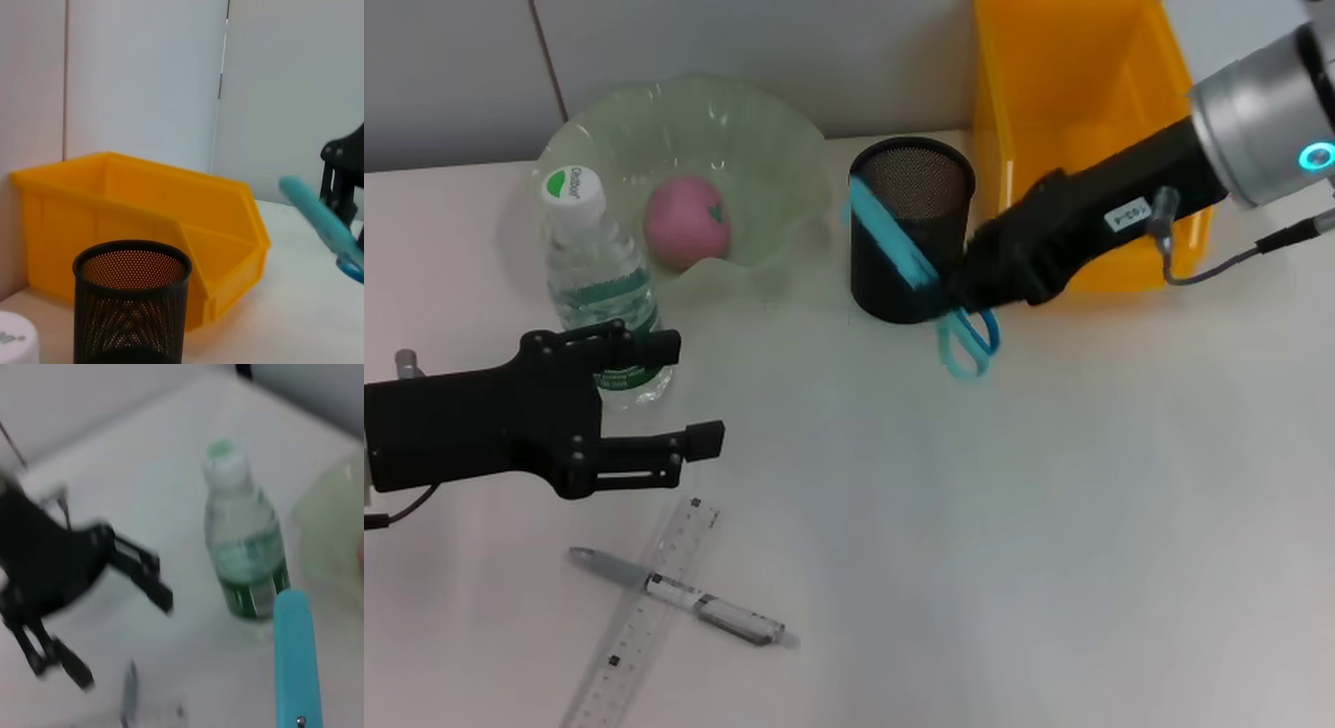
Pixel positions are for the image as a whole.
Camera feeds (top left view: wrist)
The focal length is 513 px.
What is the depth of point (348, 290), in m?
0.595
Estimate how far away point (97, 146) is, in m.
0.596
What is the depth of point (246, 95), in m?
0.881
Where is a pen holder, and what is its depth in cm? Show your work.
Pixel: (130, 324)
Endpoints: (74, 315), (185, 315)
Apparent size = 185 − 74 = 111 px
Real size ≈ 7.5 cm
Depth = focal length × real size / apparent size = 513 × 7.5 / 111 = 34.7 cm
